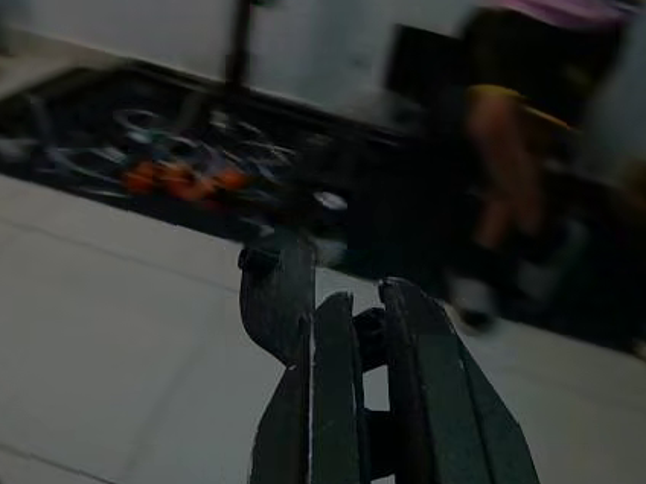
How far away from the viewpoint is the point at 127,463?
1010 millimetres

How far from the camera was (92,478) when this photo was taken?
98.1 cm

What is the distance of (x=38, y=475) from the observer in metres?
0.966

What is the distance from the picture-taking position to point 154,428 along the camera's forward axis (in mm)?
1071
